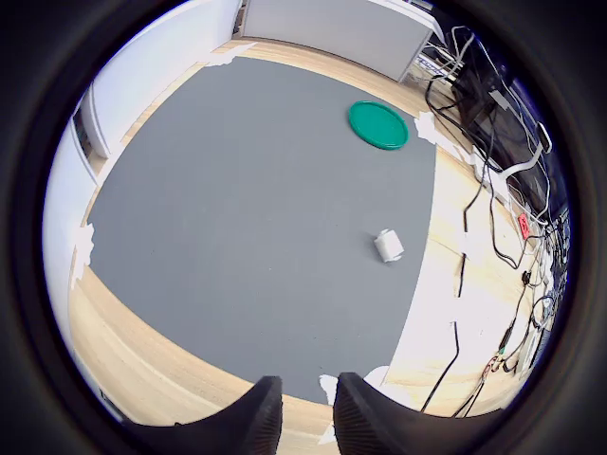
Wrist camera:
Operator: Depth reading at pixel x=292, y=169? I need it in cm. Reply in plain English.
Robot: Roughly 26.7 centimeters.
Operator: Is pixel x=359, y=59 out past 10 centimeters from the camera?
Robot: Yep
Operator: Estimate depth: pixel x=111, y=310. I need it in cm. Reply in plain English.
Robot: Estimated at 18.5 centimeters.
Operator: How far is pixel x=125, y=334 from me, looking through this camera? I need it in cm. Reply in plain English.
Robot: The camera is 18.2 centimeters from pixel x=125, y=334.
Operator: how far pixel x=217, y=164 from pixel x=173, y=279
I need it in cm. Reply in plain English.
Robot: 12.5 centimeters
